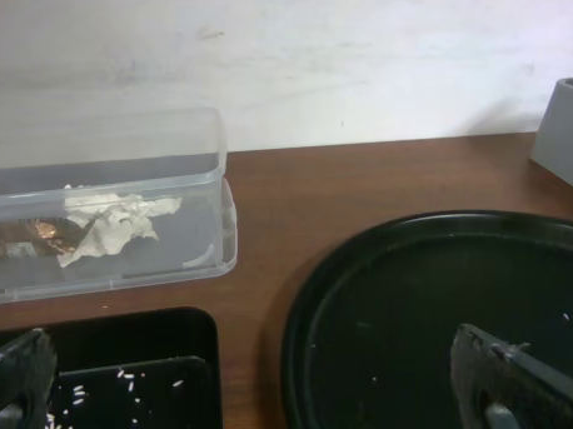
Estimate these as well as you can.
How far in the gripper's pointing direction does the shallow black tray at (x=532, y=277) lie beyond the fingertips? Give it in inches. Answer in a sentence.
The along-axis distance from the fingertips to the shallow black tray at (x=532, y=277) works out to 8.5 inches.
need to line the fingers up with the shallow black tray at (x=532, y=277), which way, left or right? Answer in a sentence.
The shallow black tray at (x=532, y=277) lies to the gripper's right.
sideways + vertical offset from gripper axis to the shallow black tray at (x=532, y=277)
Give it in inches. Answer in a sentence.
The sideways and vertical offset from the gripper's axis to the shallow black tray at (x=532, y=277) is 9.4 inches right and 5.4 inches down.
